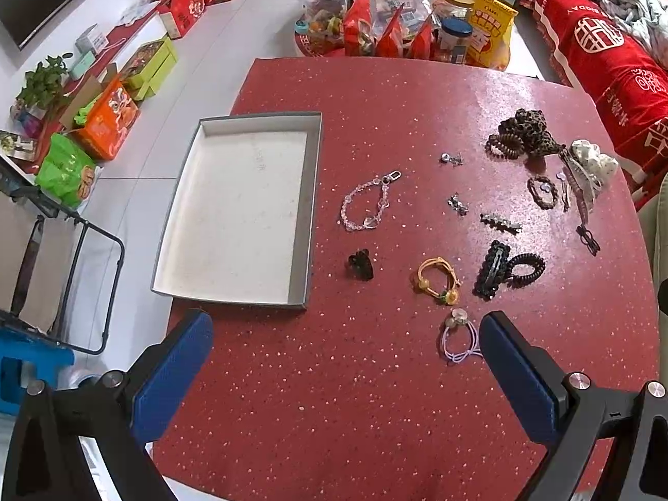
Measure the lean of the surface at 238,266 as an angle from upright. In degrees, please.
89°

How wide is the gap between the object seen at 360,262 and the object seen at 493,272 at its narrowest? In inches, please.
5 inches

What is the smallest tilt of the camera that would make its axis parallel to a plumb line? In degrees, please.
21°

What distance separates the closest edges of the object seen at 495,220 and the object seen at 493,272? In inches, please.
1 inch

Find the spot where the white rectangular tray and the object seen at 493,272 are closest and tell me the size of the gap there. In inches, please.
8 inches

